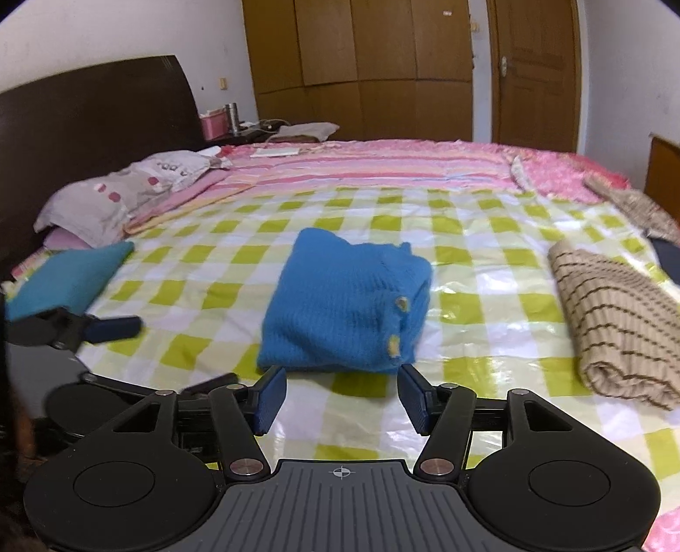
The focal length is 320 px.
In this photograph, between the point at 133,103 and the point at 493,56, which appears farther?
the point at 493,56

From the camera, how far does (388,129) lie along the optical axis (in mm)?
2227

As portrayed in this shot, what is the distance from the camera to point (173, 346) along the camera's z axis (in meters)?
0.371

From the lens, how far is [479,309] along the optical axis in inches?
14.69

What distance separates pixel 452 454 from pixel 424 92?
8.056 ft

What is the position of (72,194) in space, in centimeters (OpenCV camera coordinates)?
(-73.1, -23.7, 64.8)

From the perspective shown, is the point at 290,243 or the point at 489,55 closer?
the point at 290,243

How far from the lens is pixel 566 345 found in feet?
0.989

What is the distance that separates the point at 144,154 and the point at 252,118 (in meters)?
1.330

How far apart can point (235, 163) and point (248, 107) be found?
1336mm

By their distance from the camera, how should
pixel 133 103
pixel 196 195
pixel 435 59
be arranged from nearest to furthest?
pixel 196 195 < pixel 133 103 < pixel 435 59

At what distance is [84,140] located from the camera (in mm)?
844

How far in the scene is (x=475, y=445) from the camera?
227 millimetres

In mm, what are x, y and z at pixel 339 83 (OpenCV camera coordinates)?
(-4, -1416, 2089)

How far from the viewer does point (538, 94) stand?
7.150ft

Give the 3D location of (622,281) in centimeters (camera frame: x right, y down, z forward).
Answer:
(34.6, 0.0, 28.7)

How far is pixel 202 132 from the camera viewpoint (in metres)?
1.515

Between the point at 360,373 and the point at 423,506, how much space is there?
0.907 ft

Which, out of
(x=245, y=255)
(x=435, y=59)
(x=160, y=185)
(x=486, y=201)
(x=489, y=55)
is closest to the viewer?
(x=245, y=255)

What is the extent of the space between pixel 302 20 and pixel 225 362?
2.483m

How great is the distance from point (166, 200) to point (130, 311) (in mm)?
545

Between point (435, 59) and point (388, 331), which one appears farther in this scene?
point (435, 59)

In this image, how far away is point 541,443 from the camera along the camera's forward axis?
0.056m
